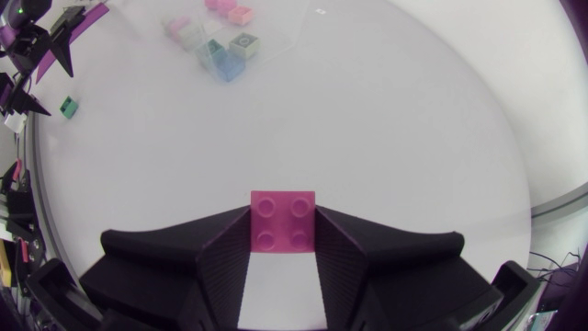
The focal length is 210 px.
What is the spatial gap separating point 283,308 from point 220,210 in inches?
4.71

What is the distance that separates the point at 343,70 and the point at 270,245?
0.265 m

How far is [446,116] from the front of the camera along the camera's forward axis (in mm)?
277

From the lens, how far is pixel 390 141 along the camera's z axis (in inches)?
9.62

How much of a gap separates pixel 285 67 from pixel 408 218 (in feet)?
0.827

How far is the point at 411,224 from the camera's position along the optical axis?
0.678 ft

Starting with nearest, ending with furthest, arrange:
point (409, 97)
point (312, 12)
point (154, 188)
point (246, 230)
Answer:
point (246, 230)
point (154, 188)
point (409, 97)
point (312, 12)

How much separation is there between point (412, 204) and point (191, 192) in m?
0.253

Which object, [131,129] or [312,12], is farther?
[312,12]

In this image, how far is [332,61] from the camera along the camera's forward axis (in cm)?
28.6

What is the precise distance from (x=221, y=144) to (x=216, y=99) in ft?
0.207

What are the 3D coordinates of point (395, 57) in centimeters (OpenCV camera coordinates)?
(19.9, -17.7, 31.2)

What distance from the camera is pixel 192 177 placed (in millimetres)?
206

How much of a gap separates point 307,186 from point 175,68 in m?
0.249

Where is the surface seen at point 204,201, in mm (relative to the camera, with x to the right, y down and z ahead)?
(-83, 48, 199)

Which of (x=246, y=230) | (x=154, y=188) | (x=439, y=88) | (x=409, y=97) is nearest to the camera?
(x=246, y=230)

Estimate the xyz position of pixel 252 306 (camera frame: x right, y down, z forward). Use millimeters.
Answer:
(-33, 149, 164)

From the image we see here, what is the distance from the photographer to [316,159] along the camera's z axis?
0.226 metres

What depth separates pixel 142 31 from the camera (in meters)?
0.295

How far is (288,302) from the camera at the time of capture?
16.9 centimetres

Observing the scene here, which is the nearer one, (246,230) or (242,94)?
(246,230)

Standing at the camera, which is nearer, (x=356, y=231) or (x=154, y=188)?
(x=356, y=231)

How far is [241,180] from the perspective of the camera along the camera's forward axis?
210mm
